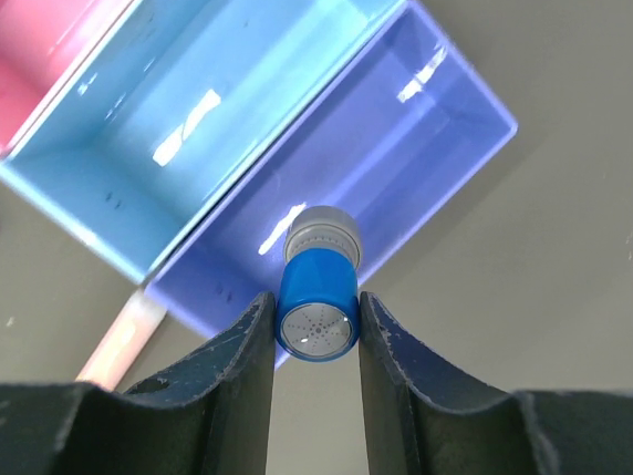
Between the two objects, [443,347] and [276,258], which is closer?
[276,258]

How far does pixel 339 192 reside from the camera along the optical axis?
0.261 m

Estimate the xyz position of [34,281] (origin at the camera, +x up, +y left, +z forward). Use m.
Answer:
(-0.028, 0.175, 0.271)

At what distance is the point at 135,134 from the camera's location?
24.7 cm

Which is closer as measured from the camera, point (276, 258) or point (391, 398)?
point (391, 398)

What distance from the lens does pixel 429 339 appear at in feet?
0.977

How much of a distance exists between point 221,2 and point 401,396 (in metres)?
0.229

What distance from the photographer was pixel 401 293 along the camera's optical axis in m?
0.287

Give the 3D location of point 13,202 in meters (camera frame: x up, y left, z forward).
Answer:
(0.021, 0.177, 0.257)

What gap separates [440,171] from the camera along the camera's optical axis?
0.718 feet

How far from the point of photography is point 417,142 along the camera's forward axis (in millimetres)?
256

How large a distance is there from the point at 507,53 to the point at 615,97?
7.6 cm

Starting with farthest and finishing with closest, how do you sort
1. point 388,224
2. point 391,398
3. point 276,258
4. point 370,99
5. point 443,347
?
1. point 443,347
2. point 276,258
3. point 370,99
4. point 388,224
5. point 391,398

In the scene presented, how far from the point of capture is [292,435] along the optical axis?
1.031 feet

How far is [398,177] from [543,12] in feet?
0.405

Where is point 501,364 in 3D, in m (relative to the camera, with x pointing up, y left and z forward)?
(-0.092, -0.134, 0.307)

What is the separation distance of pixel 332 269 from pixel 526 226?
0.603 ft

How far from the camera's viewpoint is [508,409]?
3.5 cm

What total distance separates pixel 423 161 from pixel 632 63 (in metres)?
0.141

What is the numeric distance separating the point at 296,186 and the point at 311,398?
0.152 meters

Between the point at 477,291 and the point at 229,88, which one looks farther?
the point at 477,291

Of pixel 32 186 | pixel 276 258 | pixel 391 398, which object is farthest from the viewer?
pixel 276 258

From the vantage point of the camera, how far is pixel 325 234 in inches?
6.75
